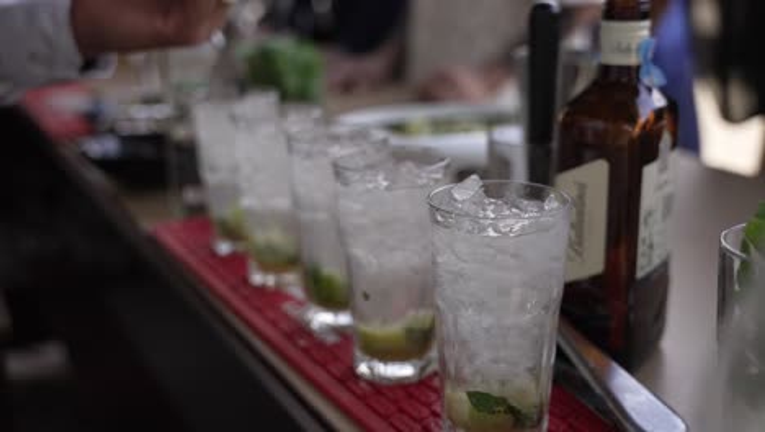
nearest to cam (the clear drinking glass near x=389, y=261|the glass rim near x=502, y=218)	the glass rim
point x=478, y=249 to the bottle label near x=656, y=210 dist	149 mm
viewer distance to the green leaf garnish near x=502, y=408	714 mm
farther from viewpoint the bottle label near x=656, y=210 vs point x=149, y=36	point x=149, y=36
